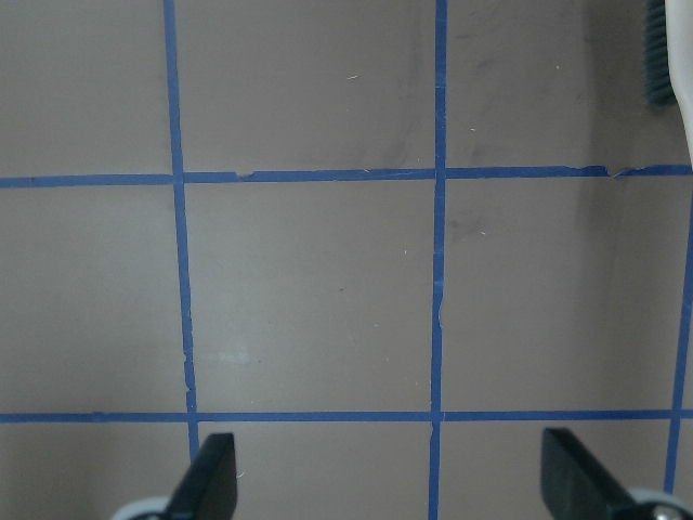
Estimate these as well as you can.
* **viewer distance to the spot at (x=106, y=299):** 49.2 cm
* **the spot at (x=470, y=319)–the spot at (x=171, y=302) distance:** 29.2 cm
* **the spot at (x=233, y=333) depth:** 49.5 cm
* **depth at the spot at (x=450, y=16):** 44.5 cm
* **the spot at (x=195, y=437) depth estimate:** 51.3 cm
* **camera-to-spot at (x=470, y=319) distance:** 48.7 cm
